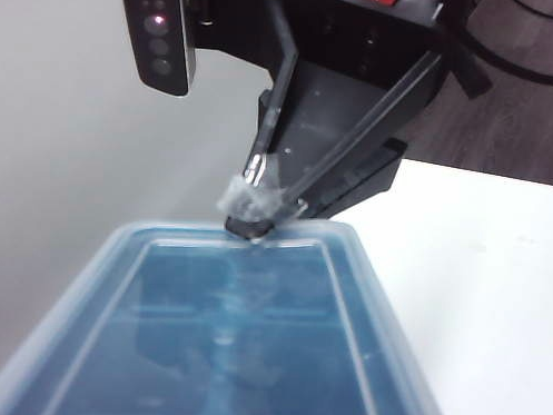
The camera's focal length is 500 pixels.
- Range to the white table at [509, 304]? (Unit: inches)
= 16.3
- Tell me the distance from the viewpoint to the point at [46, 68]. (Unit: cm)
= 62.5
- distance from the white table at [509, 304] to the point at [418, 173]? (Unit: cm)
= 19.0
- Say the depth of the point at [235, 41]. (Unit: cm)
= 21.5
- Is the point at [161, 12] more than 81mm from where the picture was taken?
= yes
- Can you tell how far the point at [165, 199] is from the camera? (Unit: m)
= 0.877
